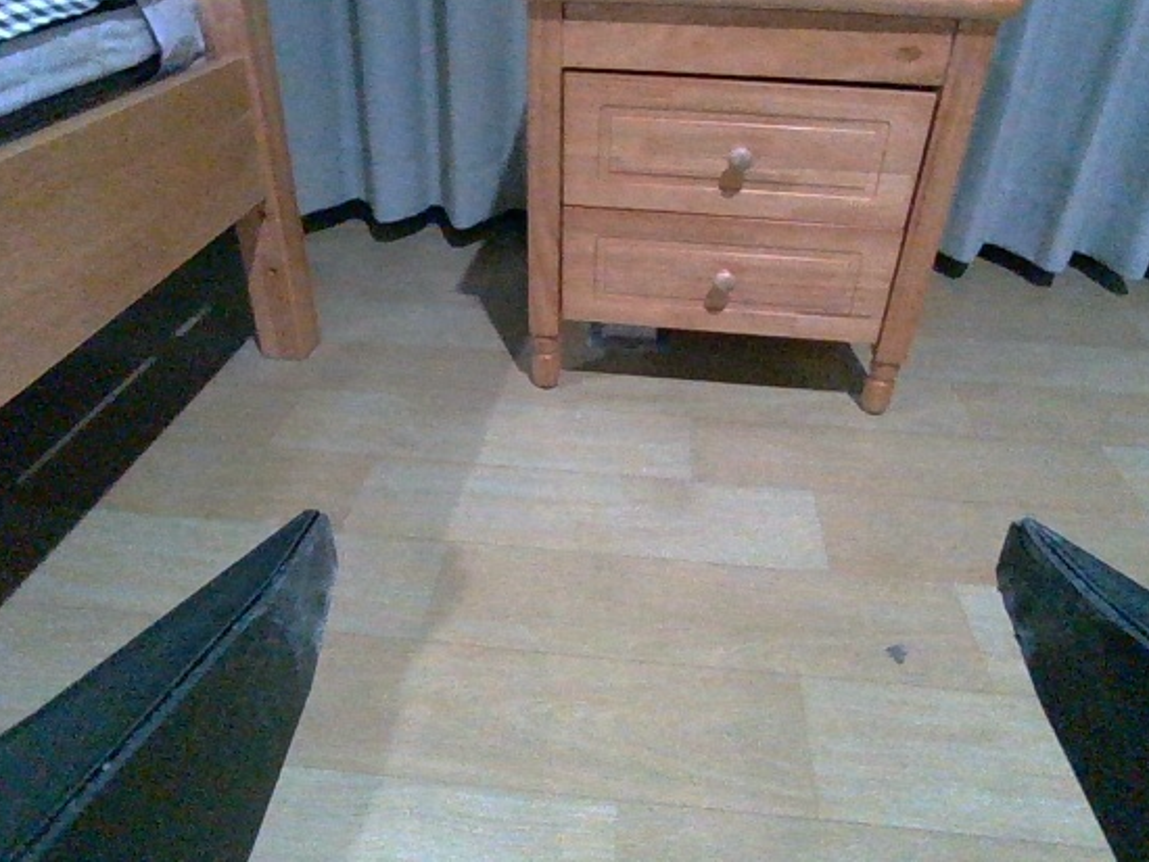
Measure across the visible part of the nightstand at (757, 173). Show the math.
Actual size ~ 42.8 cm
Edges: (529, 161), (953, 184)
Size in pixels = sqrt((953 - 529)**2 + (184 - 161)**2) = 425 px
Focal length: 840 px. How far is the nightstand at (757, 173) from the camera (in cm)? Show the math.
Distance = focal length * actual size / size in pixels = 840 * 42.8 / 425 = 84.6 cm
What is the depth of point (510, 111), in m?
1.204
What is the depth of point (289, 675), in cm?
8.8
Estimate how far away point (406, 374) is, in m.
1.065
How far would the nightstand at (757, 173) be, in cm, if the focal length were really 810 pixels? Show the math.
Distance = focal length * actual size / size in pixels = 810 * 42.8 / 425 = 81.6 cm
